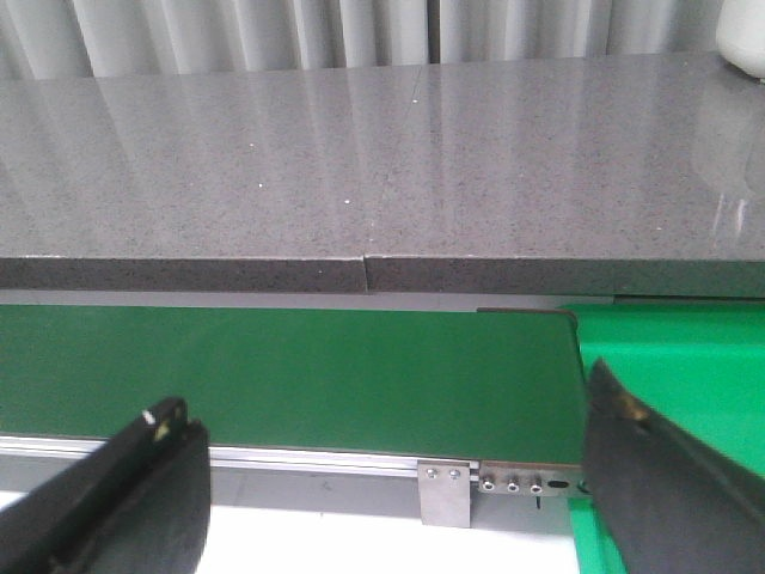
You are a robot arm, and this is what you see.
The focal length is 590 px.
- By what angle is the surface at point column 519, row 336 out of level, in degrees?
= 2
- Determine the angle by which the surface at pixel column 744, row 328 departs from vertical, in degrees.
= 26
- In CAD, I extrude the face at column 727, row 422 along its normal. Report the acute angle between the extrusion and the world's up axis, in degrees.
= 1
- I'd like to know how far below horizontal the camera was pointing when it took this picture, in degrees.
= 35
